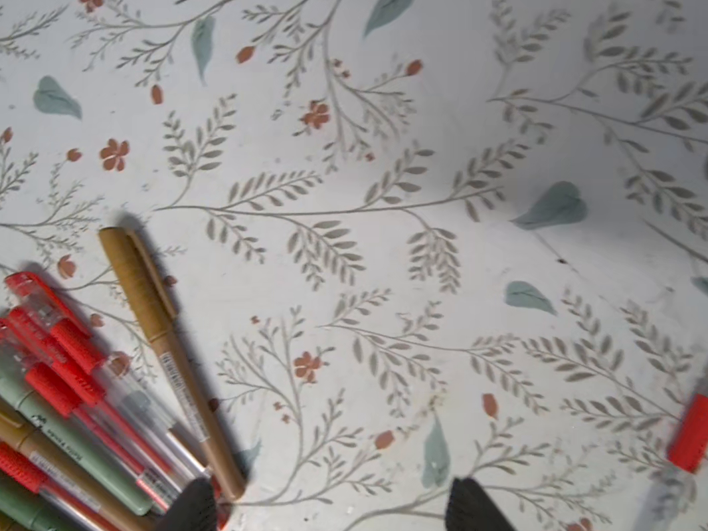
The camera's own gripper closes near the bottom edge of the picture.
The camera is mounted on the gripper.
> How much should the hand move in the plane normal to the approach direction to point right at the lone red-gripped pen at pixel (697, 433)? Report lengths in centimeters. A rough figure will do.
15 centimeters to the right, then 5 centimeters down
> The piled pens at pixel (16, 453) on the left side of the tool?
yes
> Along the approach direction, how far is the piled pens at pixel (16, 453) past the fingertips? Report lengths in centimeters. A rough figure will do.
9 centimeters
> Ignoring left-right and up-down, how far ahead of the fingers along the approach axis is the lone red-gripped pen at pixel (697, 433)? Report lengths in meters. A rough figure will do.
0.07 meters
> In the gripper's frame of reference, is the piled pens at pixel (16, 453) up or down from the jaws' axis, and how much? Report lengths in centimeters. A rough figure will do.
10 centimeters down
